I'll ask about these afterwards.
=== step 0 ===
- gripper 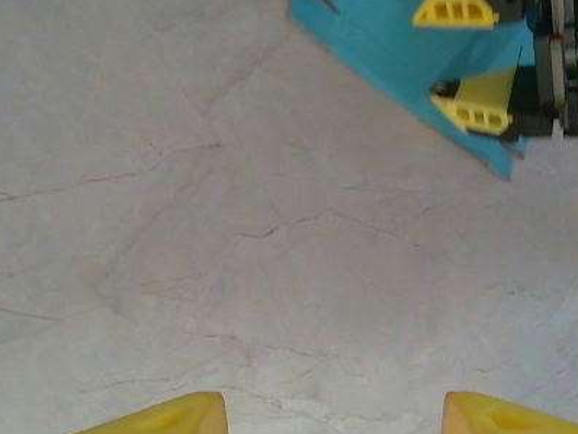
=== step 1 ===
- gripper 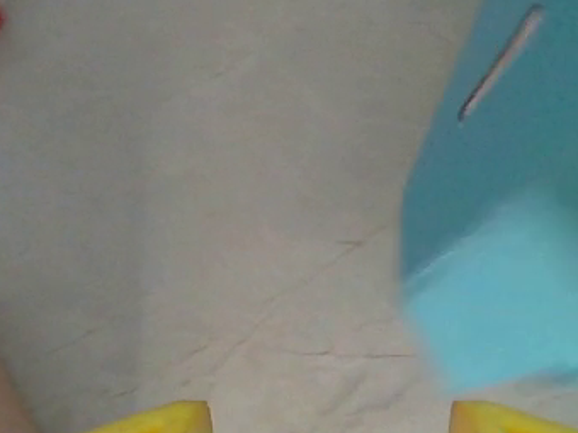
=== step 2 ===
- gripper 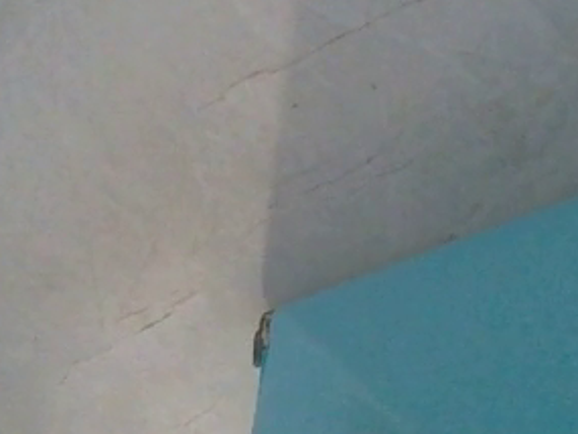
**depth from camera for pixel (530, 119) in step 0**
342 millimeters

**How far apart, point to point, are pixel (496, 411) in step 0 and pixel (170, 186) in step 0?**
205 millimeters

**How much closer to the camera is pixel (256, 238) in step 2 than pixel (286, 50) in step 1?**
46 millimeters

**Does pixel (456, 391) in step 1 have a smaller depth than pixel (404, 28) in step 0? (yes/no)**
yes

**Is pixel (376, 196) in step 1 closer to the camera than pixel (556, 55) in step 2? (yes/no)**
no

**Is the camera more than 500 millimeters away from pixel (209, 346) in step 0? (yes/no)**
no

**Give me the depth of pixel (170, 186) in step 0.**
264 millimeters

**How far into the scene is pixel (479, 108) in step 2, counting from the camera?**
210 millimeters

